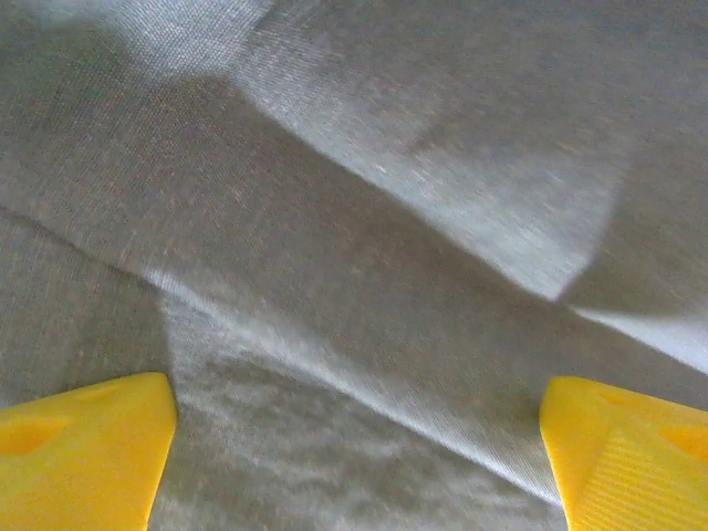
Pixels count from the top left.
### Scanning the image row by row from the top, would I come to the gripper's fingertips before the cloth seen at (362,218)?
no

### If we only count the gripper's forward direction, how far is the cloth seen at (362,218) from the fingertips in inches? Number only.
0.7

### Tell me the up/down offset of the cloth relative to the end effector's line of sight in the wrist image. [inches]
1.4 up

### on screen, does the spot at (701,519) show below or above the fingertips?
below

